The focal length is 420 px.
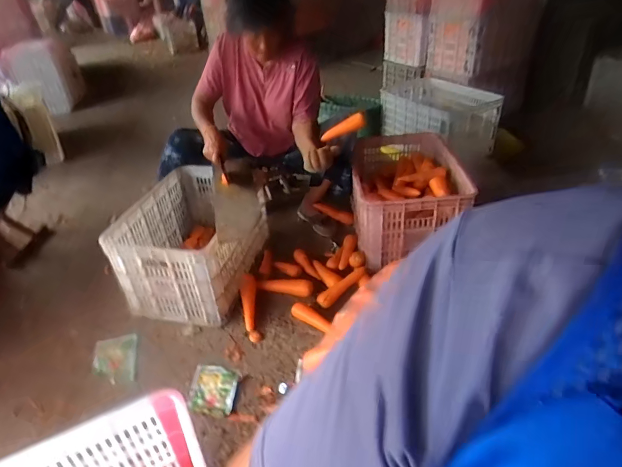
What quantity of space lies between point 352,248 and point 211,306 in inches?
20.56

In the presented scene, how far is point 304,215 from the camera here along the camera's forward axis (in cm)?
163.5

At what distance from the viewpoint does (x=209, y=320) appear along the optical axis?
123.0cm

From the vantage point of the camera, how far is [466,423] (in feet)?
0.530

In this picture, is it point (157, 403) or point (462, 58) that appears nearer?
point (157, 403)

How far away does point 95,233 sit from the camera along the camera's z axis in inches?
65.57

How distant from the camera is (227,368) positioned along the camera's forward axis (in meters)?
1.125

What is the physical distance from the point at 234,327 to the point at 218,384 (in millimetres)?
191

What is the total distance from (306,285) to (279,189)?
56.6 cm

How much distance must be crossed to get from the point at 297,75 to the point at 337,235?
58.8 cm

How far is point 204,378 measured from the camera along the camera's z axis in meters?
1.095

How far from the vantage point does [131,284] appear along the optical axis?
4.035 feet

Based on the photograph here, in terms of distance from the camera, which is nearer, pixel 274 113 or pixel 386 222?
pixel 386 222

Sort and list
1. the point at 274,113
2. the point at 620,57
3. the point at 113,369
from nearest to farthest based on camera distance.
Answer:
the point at 113,369 → the point at 274,113 → the point at 620,57

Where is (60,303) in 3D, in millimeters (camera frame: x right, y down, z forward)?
(-887, 245, 1440)

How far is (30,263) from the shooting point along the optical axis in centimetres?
152.0

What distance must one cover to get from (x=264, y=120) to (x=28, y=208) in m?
1.158

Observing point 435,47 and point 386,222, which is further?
point 435,47

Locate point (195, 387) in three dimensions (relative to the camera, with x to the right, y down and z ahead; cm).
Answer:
(-30.0, 39.9, 107.3)

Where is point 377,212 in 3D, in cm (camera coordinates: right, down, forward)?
(20.0, -6.3, 127.5)

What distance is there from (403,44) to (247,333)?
78.26 inches

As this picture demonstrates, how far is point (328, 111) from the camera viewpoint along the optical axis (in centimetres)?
214.8

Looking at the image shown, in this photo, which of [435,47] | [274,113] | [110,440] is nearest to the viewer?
[110,440]
